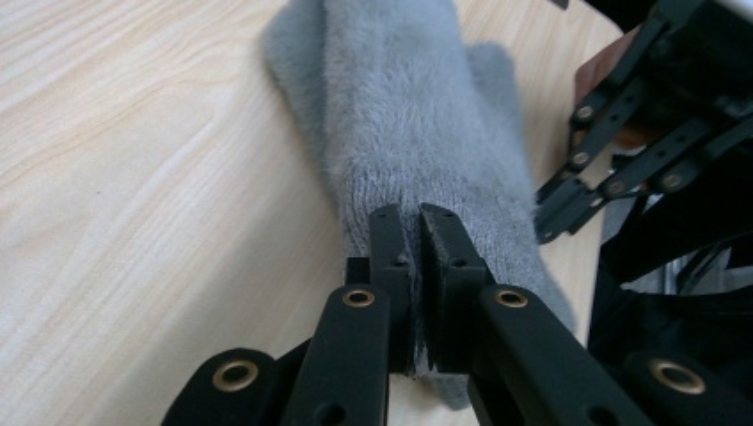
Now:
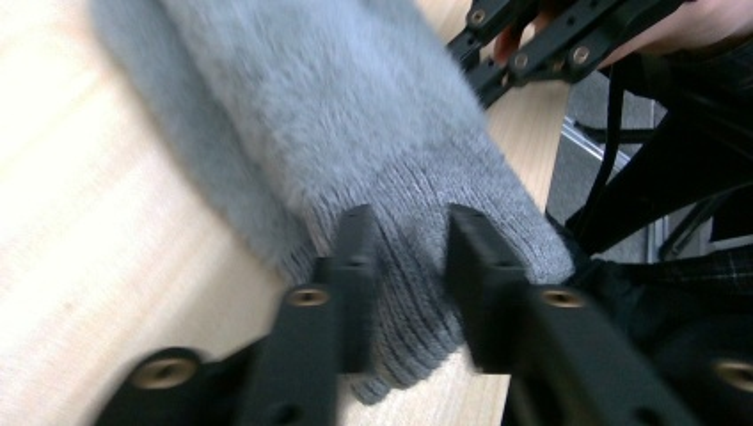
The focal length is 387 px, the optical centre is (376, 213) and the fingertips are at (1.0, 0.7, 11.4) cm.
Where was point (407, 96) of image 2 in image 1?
[475, 144]
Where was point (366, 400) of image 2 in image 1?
[452, 406]
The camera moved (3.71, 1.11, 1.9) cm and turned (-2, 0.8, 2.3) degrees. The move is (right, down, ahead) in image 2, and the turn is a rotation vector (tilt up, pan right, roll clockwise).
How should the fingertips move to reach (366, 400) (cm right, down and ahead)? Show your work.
Match in image 1: (452, 406)
Lens distortion: small
With the camera's turn undone = (452, 406) rotated by (2, -0.8, -2.3) degrees = (452, 386)
Shift in x = 452 − 366 = 86 px
Pixels from centre = 452 − 376 = 76 px
Depth = (focal length × move right − pixels from centre × move ahead) / shift = (387 × 3.71 − 76 × 1.9) / 86 = (1435.77 − 144.4) / 86 = 1291.37 / 86 = 15.0 cm
Right of the camera = (x − centre x) × depth / focal length = (366 − 376) × 15.0 / 387 = -0.4 cm
Down from the camera = (y − centre y) × depth / focal length = (400 − 213) × 15.0 / 387 = 7.2 cm
Offset = (right, down, depth) − fingertips = (-0.4, 7.2, 15.0) − (1.0, 0.7, 11.4) = (-1.4, 6.5, 3.6) cm
Would the fingertips close on that exact spot? no
